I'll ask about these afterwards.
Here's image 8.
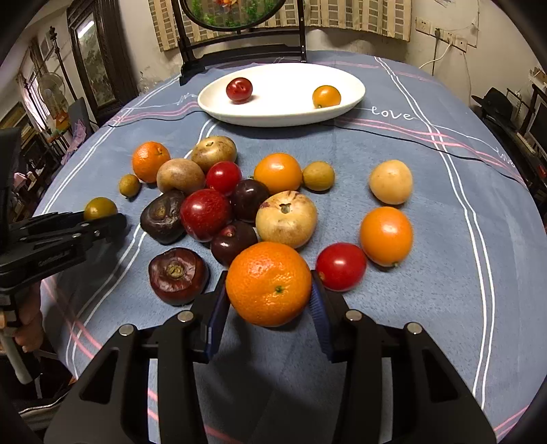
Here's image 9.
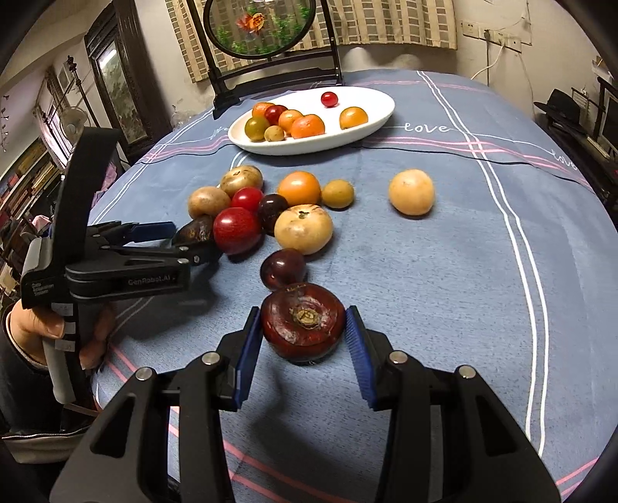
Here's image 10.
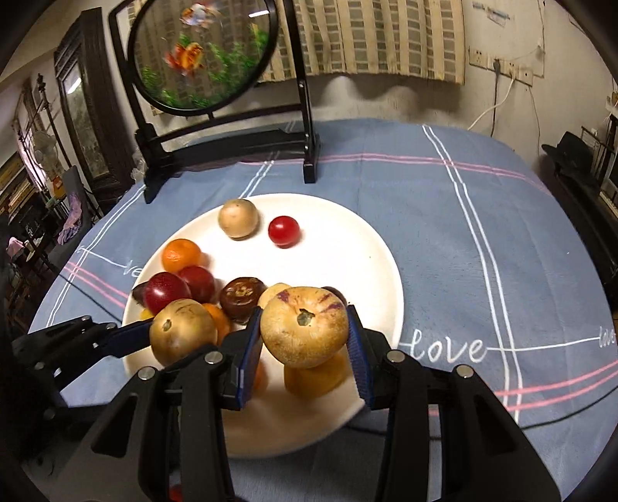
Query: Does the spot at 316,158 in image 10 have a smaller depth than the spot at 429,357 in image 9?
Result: no
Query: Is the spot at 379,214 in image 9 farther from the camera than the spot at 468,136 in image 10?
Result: no
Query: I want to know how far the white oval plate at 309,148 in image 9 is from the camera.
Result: approximately 25 centimeters
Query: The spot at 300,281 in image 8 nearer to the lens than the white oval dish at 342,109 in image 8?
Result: yes
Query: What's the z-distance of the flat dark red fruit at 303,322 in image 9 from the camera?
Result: approximately 11 centimeters
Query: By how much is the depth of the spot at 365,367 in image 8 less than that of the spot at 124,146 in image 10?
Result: 100 centimeters
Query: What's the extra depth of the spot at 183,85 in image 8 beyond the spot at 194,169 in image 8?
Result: approximately 28 centimeters
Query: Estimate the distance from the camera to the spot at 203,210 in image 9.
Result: approximately 20 centimeters
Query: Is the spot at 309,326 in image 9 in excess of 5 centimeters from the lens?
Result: yes
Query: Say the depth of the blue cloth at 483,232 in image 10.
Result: approximately 21 centimeters
